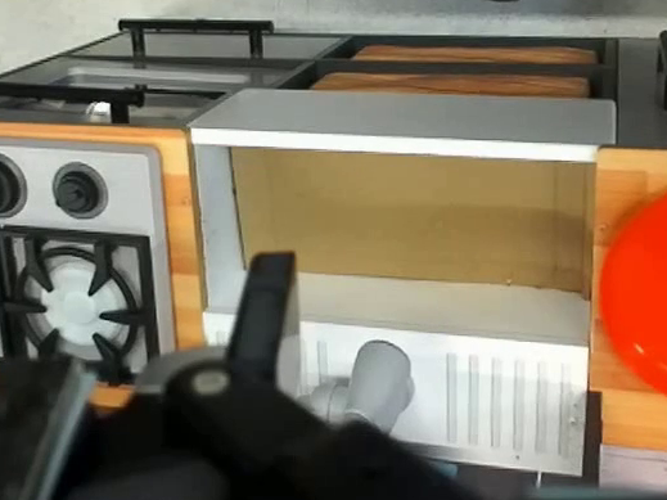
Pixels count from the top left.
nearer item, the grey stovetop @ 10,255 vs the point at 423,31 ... The grey stovetop @ 10,255.
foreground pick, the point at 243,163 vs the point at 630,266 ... The point at 630,266.
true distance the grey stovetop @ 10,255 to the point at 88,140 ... 13.7 cm.
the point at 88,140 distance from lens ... 82.3 cm.
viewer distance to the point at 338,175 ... 85.7 cm.
